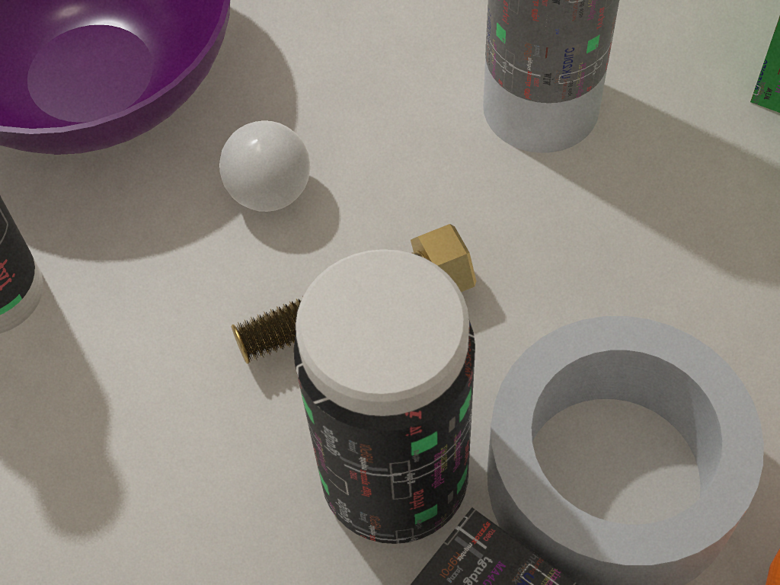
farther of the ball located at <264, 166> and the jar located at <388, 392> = ball
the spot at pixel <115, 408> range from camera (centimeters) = 56.7
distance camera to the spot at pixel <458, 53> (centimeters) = 66.5
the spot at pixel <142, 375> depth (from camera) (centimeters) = 57.5
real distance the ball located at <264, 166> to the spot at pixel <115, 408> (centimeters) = 13.1
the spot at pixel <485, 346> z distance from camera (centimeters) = 57.6
